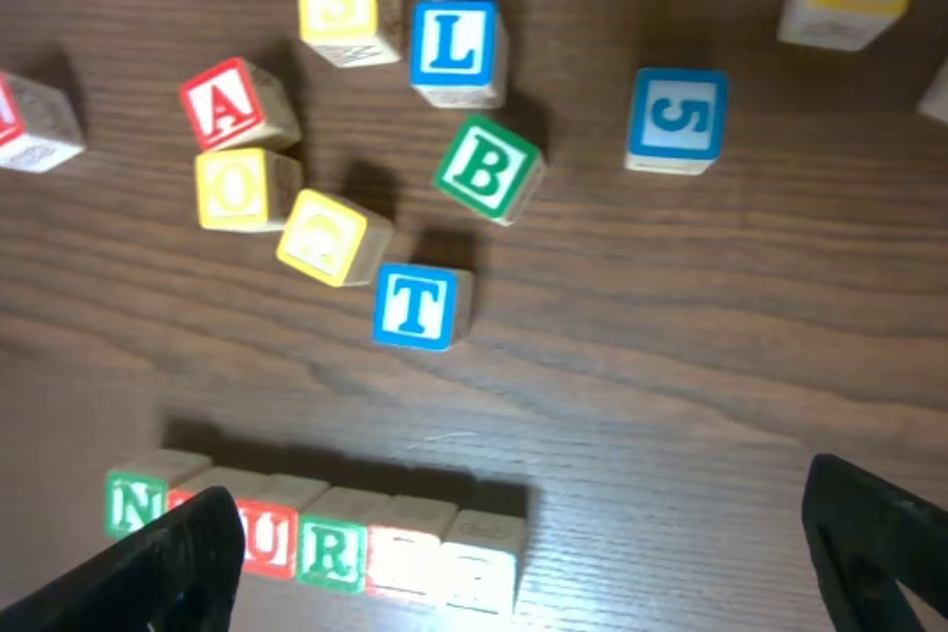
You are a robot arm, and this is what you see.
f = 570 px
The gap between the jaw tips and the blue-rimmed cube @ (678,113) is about 155 mm.
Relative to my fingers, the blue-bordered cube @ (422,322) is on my left.
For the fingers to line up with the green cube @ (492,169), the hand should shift 5 mm left.
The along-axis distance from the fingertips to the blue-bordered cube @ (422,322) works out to 122 mm.
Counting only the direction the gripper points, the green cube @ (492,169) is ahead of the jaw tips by 138 mm.
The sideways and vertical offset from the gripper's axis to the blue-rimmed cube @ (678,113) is 59 mm right and 53 mm up.
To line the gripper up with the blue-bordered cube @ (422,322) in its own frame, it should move 31 mm left and 21 mm down.
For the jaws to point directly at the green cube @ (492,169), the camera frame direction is up.
